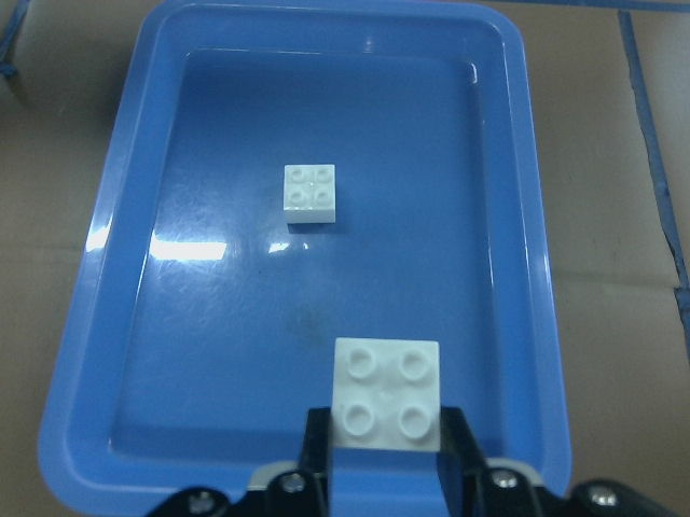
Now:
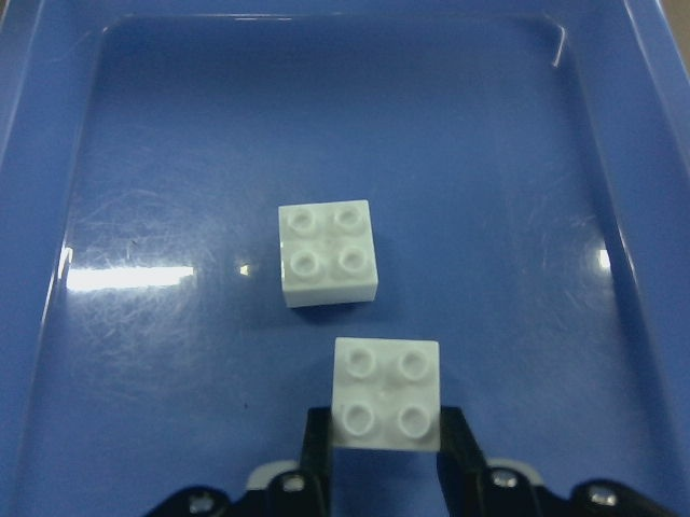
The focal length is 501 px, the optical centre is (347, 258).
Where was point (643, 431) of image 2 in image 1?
[476, 299]
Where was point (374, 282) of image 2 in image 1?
[333, 208]
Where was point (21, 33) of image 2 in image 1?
[145, 60]
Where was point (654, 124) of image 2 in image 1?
[505, 130]
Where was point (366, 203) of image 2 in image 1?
[333, 166]
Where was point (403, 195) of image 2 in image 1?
[359, 165]
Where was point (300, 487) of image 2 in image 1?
on the gripper
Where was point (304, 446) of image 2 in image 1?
on the gripper
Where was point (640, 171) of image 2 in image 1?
[498, 158]
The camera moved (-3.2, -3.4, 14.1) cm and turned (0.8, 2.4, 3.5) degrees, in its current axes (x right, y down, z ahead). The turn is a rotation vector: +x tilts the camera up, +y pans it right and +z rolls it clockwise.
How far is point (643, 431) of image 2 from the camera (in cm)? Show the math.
In image 1: (476, 299)
Lens distortion: small
Corrected for the turn = (476, 299) rotated by (-0.8, -2.4, -3.5) degrees = (456, 298)
Disparity in x = 456 − 643 = -187 px
Pixels from centre = 456 − 347 = 109 px
Depth = (focal length × move right − pixels from centre × move ahead) ÷ disparity = (501 × (-3.2) − 109 × 14.1) ÷ (-187) = (-1603.2 − 1536.9) ÷ (-187) = -3140.1 ÷ (-187) = 16.8 cm
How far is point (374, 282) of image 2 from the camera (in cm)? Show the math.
In image 1: (333, 208)
Lens distortion: small
Corrected for the turn = (333, 208) rotated by (-0.8, -2.4, -3.5) degrees = (309, 217)
Disparity in x = 309 − 374 = -65 px
Pixels from centre = 309 − 347 = -38 px
Depth = (focal length × move right − pixels from centre × move ahead) ÷ disparity = (501 × (-3.2) − (-38) × 14.1) ÷ (-65) = (-1603.2 − (-535.8)) ÷ (-65) = -1067.4 ÷ (-65) = 16.4 cm
